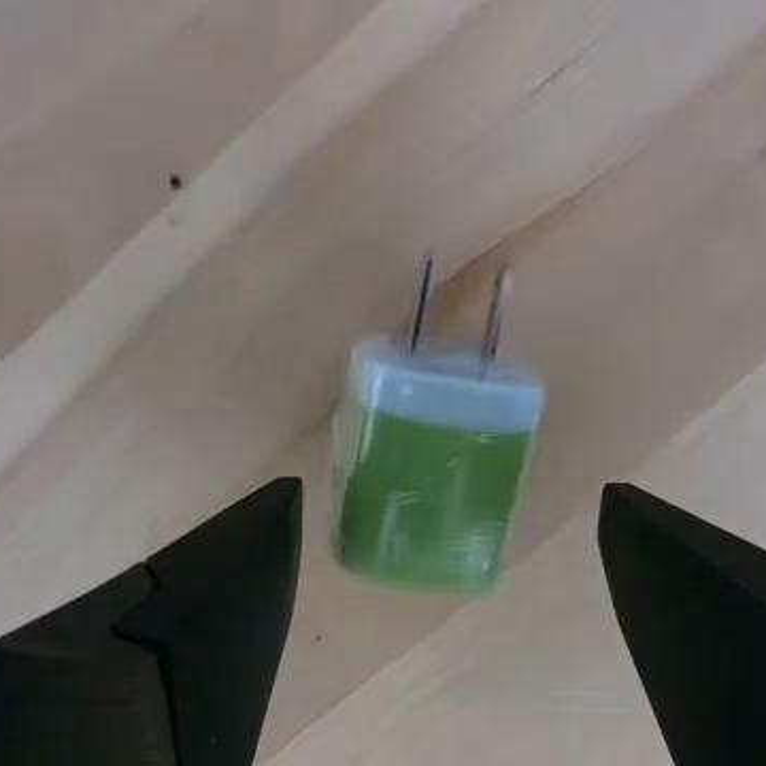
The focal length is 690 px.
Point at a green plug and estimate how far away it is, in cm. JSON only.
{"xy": [439, 473], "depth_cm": 10.8}
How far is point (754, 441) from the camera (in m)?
0.14
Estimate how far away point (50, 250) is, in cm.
12.1
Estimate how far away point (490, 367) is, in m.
0.13
